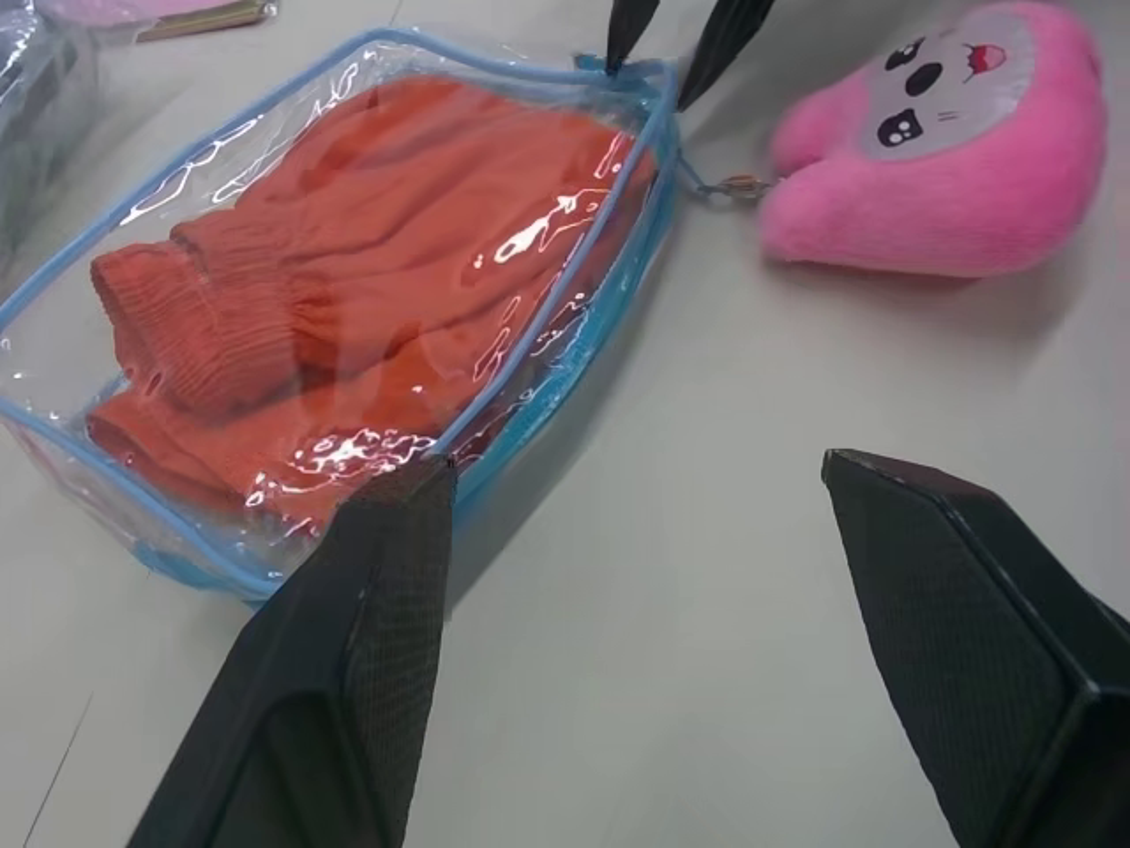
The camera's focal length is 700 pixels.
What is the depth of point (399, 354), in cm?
22.5
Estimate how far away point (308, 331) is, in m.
0.23
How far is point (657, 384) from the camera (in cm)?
23.1
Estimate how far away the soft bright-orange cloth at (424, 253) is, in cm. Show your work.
Physical size: about 20.7 cm
Edge pixels: (113, 453), (616, 131)
Size in pixels = sqrt((616 - 113)^2 + (453 - 131)^2) = 597 px
Depth = focal length * physical size / size in pixels = 700 * 20.7 / 597 = 24.3 cm
